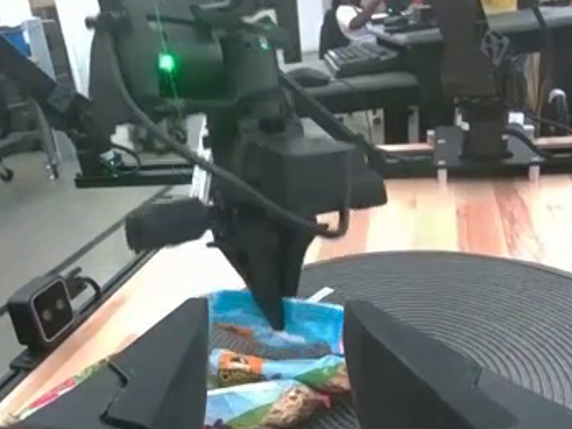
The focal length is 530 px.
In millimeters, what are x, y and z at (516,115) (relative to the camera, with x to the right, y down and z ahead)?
(319, -137, 786)

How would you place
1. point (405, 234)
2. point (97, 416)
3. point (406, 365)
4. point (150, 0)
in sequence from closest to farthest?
1. point (97, 416)
2. point (406, 365)
3. point (150, 0)
4. point (405, 234)

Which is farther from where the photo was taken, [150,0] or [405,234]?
[405,234]

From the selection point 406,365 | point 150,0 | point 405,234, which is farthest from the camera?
point 405,234

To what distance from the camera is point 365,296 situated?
0.462 metres

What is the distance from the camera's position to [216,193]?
34.0cm

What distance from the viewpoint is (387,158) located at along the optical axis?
0.780m

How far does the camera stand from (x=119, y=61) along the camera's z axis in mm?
298

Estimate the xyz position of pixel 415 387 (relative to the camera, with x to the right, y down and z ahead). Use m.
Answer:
(0.018, 0.024, 0.077)

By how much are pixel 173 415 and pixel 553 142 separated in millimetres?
794

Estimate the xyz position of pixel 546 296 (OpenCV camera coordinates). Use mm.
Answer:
(202, 65, 441)

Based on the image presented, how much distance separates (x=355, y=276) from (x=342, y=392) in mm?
188

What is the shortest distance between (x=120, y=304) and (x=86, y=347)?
0.070 meters

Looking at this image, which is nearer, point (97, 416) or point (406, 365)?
point (97, 416)

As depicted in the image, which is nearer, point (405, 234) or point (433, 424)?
point (433, 424)

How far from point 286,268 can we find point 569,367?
7.51 inches

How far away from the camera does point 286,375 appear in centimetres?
32.7

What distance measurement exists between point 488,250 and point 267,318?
26.2cm

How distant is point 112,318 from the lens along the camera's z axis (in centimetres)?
46.5

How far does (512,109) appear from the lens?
0.708m

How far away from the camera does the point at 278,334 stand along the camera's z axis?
14.80 inches

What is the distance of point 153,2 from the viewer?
305 mm

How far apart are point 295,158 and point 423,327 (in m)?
0.183
